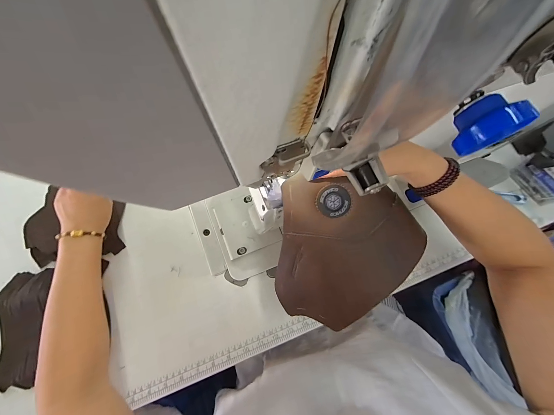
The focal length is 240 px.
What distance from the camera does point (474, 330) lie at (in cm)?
53.3

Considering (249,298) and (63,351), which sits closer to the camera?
(63,351)

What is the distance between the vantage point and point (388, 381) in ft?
0.855

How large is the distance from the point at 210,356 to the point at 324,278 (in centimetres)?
25.1

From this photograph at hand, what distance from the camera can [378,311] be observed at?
0.501 metres

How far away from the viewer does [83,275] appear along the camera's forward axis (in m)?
0.307

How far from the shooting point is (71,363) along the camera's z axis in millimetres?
260

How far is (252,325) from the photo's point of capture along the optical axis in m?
0.392

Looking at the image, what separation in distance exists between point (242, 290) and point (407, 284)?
284 mm

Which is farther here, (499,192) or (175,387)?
(499,192)

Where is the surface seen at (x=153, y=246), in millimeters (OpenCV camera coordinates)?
(-226, 71, 437)

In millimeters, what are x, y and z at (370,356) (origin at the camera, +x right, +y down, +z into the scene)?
(121, 193, 310)

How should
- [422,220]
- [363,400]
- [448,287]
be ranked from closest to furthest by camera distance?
1. [363,400]
2. [422,220]
3. [448,287]

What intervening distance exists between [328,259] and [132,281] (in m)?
0.357

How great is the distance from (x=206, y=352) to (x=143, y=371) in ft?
0.324

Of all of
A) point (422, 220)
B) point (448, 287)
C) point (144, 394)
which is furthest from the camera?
point (448, 287)

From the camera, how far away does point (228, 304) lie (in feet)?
1.332

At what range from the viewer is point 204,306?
16.03 inches

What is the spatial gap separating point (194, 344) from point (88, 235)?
22.9 cm

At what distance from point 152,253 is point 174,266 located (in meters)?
0.047

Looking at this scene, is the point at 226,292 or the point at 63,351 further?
the point at 226,292

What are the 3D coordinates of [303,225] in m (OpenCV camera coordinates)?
(0.030, 0.020, 0.266)

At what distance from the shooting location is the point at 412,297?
62.7cm
